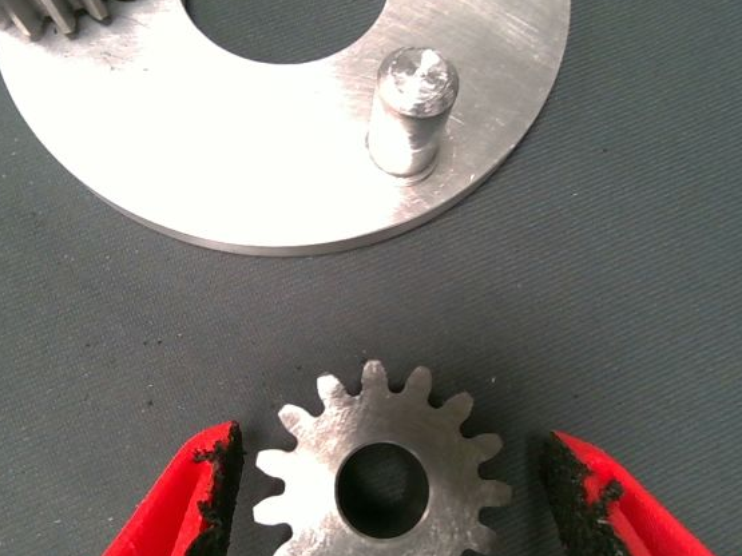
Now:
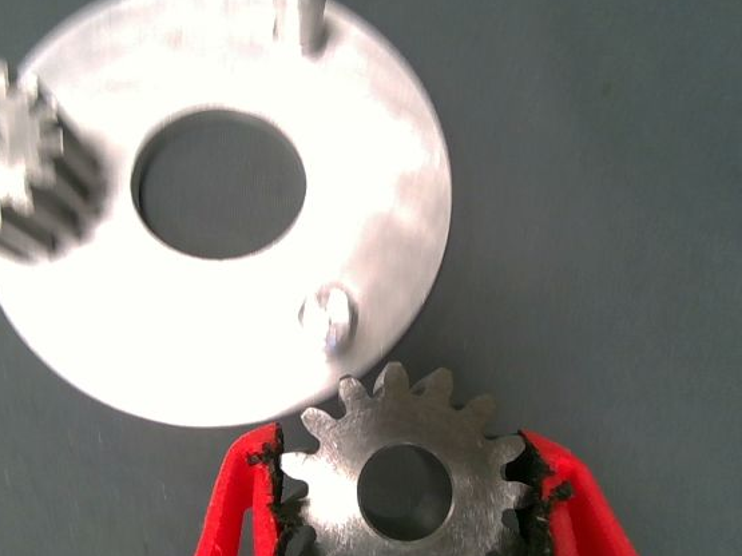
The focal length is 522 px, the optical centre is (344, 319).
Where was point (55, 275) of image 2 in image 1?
[74, 62]
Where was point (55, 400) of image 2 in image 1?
[59, 211]
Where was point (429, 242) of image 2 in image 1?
[540, 58]
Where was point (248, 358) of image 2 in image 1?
[300, 173]
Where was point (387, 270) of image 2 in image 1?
[484, 86]
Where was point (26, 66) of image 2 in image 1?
out of view
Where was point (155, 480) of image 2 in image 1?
[171, 317]
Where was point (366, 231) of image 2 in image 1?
[460, 39]
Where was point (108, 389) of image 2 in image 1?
[124, 197]
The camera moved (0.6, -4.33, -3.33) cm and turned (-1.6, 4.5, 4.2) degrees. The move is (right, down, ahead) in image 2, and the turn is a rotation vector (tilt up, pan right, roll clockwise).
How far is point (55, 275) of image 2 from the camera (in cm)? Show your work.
In image 1: (74, 62)
Lens distortion: small
Without the rotation = (74, 62) rotated by (1.6, -4.5, -4.2) degrees = (-5, 54)
Disparity in y = 54 − 275 = -221 px
Pixels from centre = 54 − 319 = -265 px
Depth = (focal length × move down − pixels from centre × move ahead) / disparity = (522 × (-4.33) − (-265) × (-3.33)) / (-221) = (-2260.26 − 882.45) / (-221) = -3142.71 / (-221) = 14.2 cm
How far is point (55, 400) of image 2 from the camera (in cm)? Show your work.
In image 1: (59, 211)
Lens distortion: small
Without the rotation = (59, 211) rotated by (1.6, -4.5, -4.2) degrees = (-7, 214)
Disparity in y = 214 − 400 = -186 px
Pixels from centre = 214 − 319 = -105 px
Depth = (focal length × move down − pixels from centre × move ahead) / disparity = (522 × (-4.33) − (-105) × (-3.33)) / (-186) = (-2260.26 − 349.65) / (-186) = -2609.91 / (-186) = 14.0 cm
